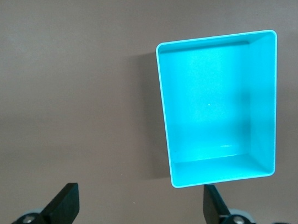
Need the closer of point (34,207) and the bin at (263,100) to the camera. the bin at (263,100)
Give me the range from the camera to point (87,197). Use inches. about 23.5 in
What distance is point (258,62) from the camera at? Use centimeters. about 47.9 cm
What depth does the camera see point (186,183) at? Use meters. about 0.486 m
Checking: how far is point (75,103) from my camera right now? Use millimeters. about 540 mm
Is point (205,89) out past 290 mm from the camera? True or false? true
